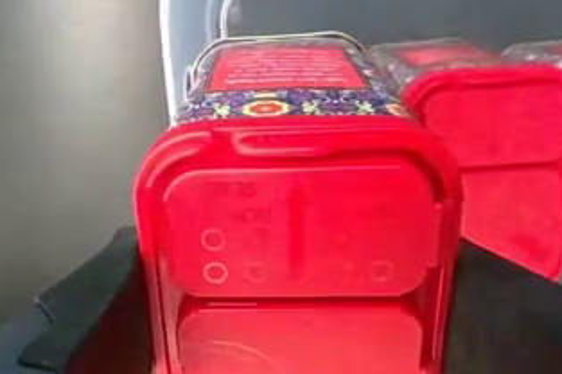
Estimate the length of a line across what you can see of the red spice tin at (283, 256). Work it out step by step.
True size ≈ 4.8 cm
Endpoints: (142, 256), (455, 256)
Apparent size = 455 - 142 = 313 px
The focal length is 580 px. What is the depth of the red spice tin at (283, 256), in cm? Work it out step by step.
Distance from the camera = focal length * true size / apparent size = 580 * 4.8 / 313 = 8.9 cm
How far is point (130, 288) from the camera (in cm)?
8.1
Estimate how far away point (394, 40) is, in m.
0.232
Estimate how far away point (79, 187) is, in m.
0.257
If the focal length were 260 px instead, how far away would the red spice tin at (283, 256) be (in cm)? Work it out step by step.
Distance from the camera = focal length * true size / apparent size = 260 * 4.8 / 313 = 4.0 cm
